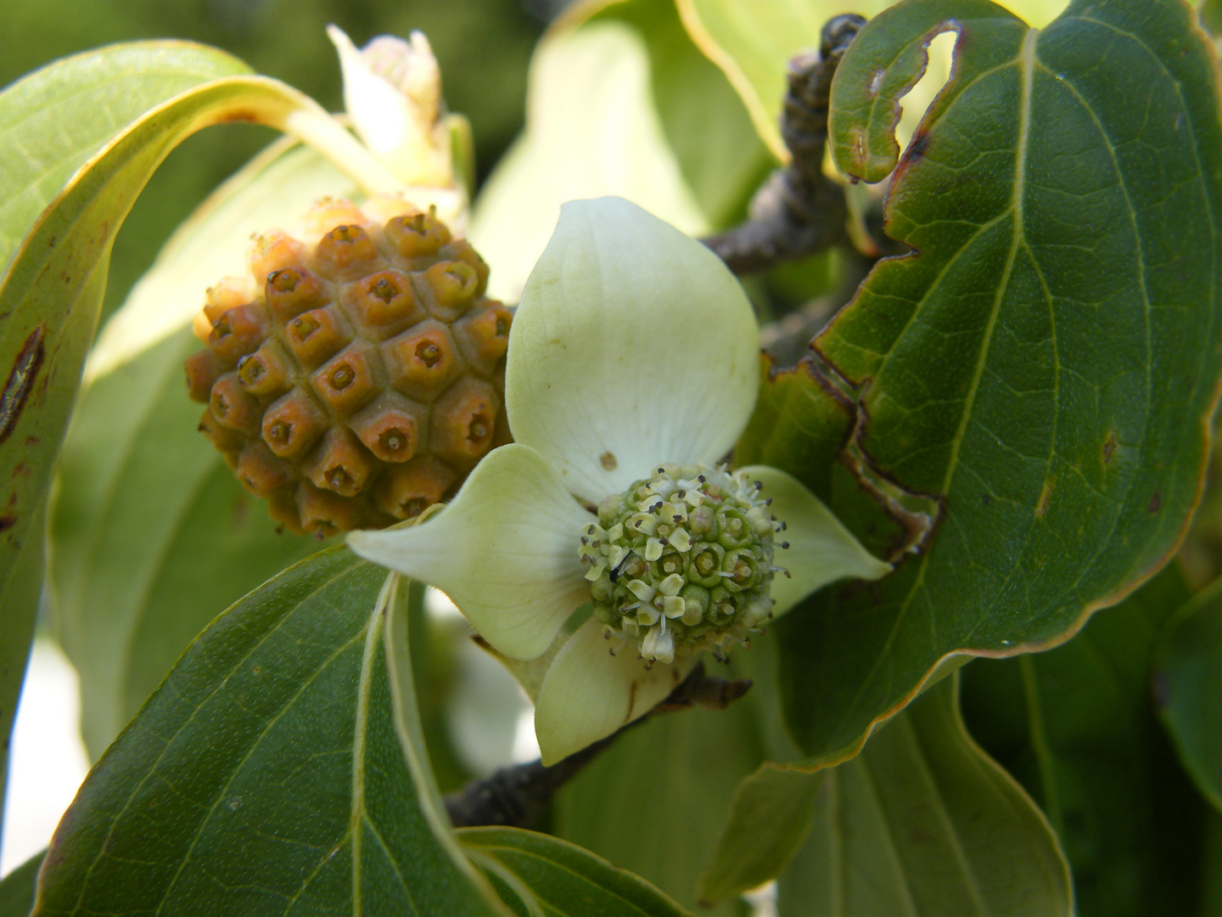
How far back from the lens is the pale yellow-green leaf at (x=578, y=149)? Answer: About 4.3 inches
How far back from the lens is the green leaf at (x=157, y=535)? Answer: About 3.7 inches
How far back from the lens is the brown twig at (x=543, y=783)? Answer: About 3.0 inches
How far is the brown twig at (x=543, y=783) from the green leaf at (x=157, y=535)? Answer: About 1.5 inches
